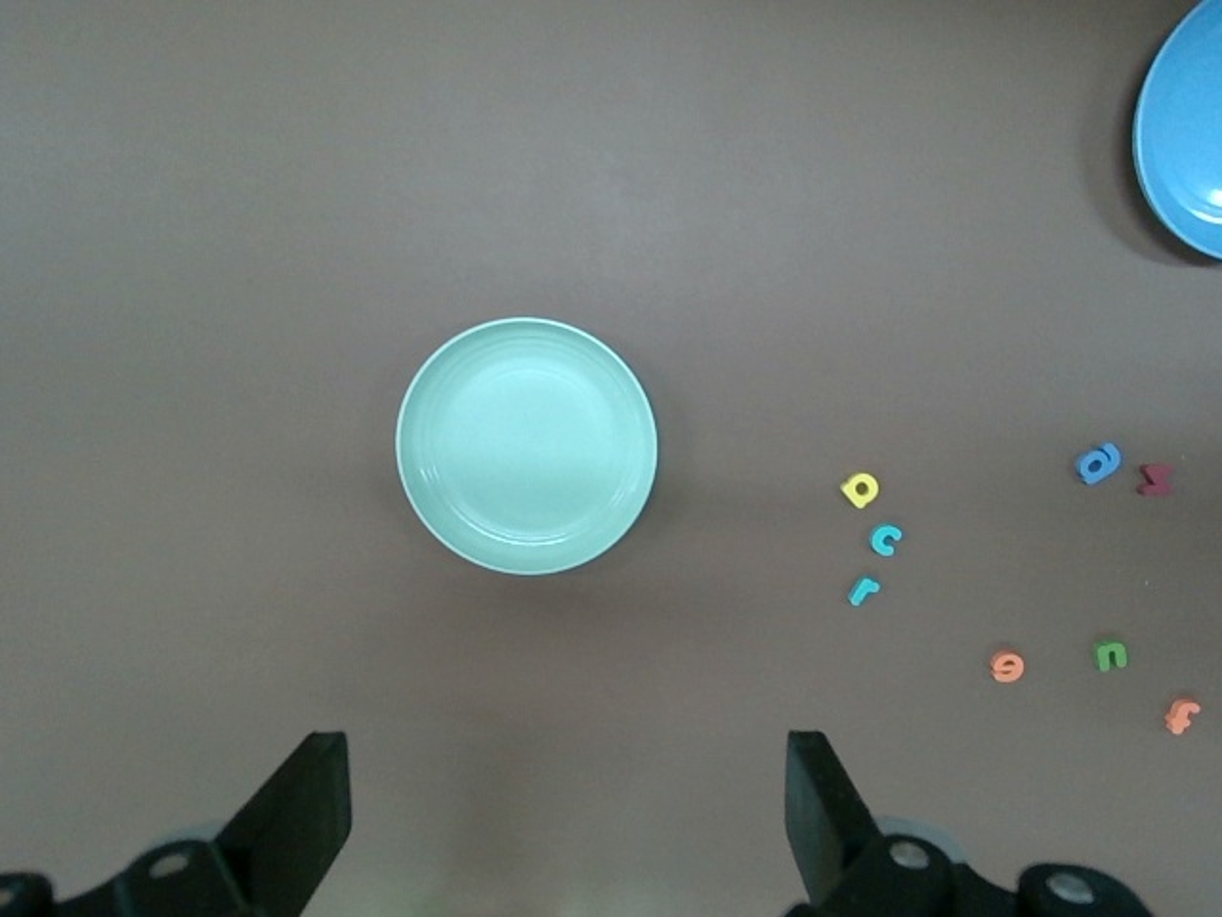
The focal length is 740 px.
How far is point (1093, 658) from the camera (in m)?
0.626
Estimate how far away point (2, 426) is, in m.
0.581
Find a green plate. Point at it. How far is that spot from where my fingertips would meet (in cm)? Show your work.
Where the fingertips would meet: pixel (570, 746), depth ≈ 16.4 cm
Green plate: pixel (527, 434), depth ≈ 58.1 cm
Forward = object depth - fingertip depth = 58.1 - 16.4 = 41.7 cm
Right of the fingertips ≈ -5.9 cm
Down from the fingertips ≈ -8.8 cm
Distance = √(forward² + right² + down²) = √(41.7² + (-5.9)² + (-8.8)²) = 43.0 cm
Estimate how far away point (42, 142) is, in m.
0.540
